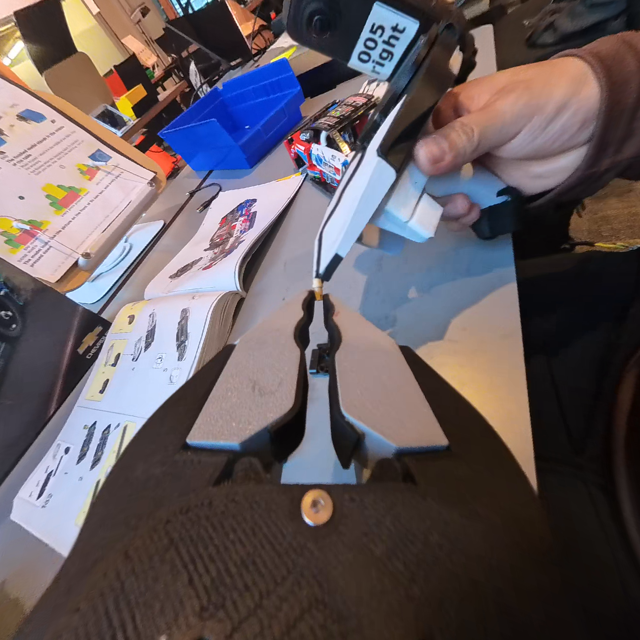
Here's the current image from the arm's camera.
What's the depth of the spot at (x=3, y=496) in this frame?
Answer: 11.7 inches
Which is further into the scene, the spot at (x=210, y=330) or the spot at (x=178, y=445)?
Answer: the spot at (x=210, y=330)
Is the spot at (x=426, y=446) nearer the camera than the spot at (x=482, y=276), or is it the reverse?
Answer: the spot at (x=426, y=446)
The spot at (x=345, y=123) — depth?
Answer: 12.9 inches
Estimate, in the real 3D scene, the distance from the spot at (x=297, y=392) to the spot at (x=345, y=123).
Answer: 14.3 inches
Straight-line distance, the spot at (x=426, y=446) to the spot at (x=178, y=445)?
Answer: 2.3 inches
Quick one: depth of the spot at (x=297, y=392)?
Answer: 3.1 inches
